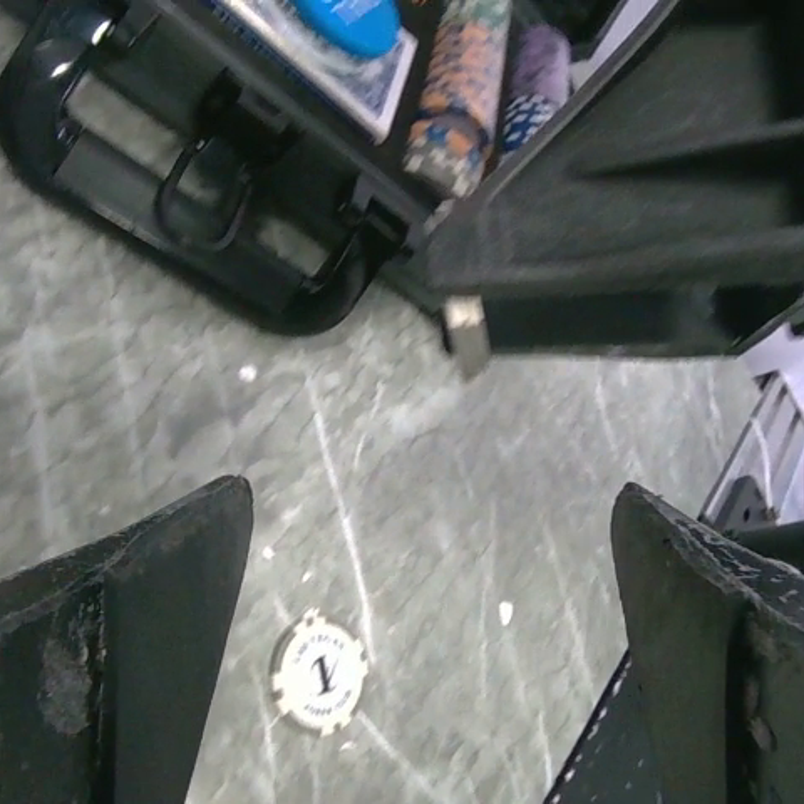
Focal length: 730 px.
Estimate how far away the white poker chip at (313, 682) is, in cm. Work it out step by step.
Physical span: about 3.6 cm
Edge pixels: (290, 717), (348, 631)
Apparent span = sqrt((348 - 290)^2 + (717 - 631)^2) = 104 px
Distance from the camera = focal length * physical span / apparent span = 730 * 3.6 / 104 = 25.3 cm
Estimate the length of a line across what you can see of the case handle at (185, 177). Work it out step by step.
Physical span: about 6.3 cm
Edge pixels: (143, 248), (236, 95)
Apparent span = sqrt((236 - 143)^2 + (248 - 95)^2) = 179 px
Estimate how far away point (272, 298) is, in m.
0.274
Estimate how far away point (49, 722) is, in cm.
7.6
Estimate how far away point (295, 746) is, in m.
0.243
